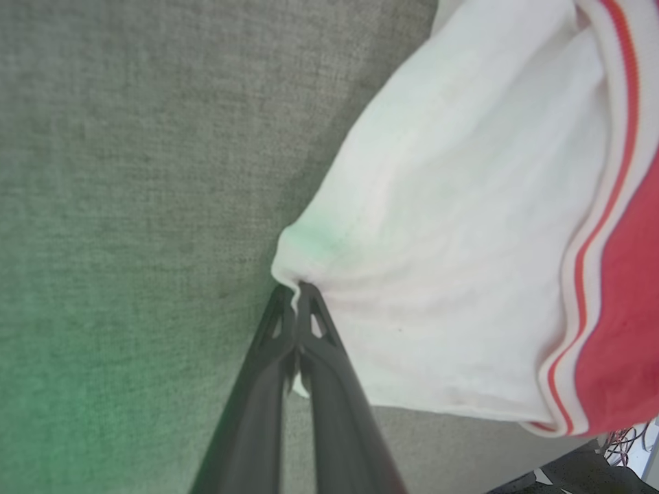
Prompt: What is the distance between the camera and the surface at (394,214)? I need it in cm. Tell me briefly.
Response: Approximately 10.1cm.

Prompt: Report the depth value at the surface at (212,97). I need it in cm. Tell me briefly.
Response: The depth is 7.2cm.

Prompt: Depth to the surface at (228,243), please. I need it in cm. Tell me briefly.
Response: The camera is 8.1cm from the surface at (228,243).

